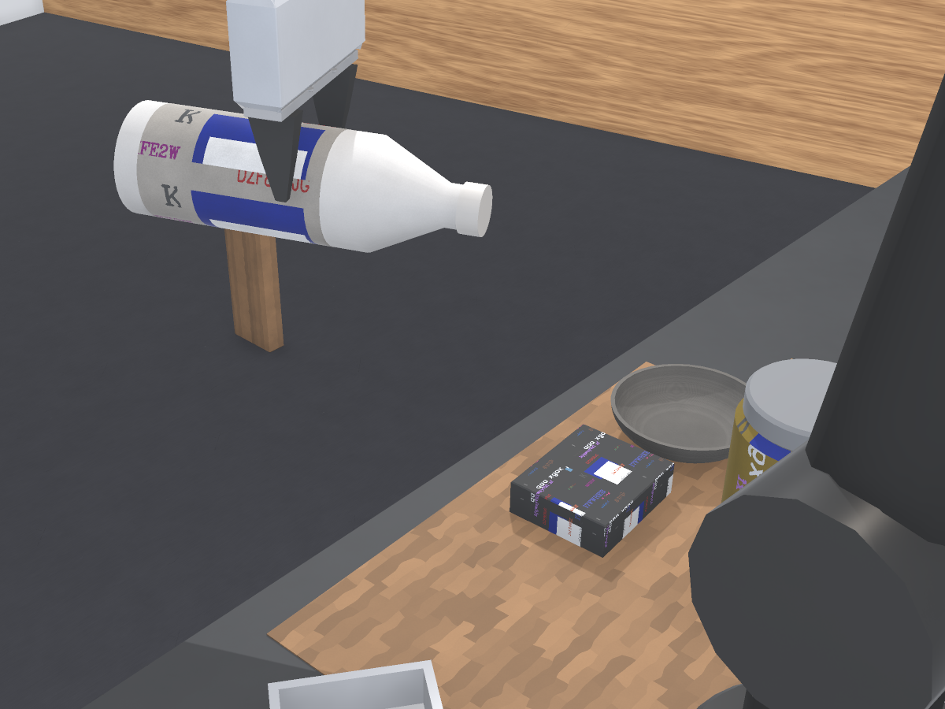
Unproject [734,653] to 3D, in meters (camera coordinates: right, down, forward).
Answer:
(0.110, 0.125, 0.503)

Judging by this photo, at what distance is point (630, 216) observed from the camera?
306.8 cm

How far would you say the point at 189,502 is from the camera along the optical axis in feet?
6.71

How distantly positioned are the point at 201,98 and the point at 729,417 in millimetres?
3173

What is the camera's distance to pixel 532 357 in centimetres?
246.9

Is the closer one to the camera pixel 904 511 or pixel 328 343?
pixel 904 511

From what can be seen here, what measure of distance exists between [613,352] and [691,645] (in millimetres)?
1802

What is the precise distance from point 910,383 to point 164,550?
1.69 meters

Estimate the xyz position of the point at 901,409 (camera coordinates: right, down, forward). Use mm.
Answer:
(151, 19, 422)

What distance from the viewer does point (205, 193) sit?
694 millimetres

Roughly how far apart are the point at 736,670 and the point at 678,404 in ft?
1.37

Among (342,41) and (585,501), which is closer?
(342,41)

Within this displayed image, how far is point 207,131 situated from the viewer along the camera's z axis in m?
0.69

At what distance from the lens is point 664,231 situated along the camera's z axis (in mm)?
2995

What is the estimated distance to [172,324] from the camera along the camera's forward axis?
2562 mm

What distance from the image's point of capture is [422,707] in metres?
0.66

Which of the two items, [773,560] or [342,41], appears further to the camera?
[342,41]

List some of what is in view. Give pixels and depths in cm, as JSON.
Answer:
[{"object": "bowl", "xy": [679, 410], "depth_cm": 90.8}, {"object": "box", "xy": [591, 489], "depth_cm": 78.7}]
